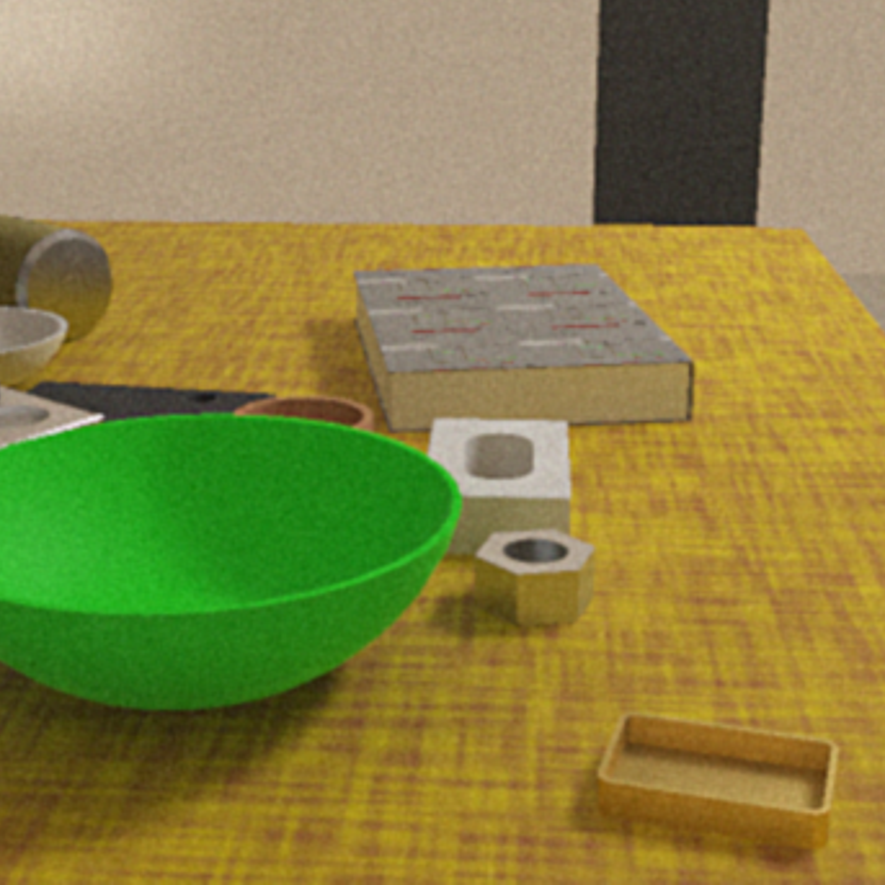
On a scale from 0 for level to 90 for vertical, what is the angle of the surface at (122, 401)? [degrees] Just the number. 0
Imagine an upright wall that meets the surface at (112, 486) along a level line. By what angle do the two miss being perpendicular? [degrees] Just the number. 59
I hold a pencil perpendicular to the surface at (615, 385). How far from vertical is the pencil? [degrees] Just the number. 90
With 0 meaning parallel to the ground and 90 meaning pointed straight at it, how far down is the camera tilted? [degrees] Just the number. 19
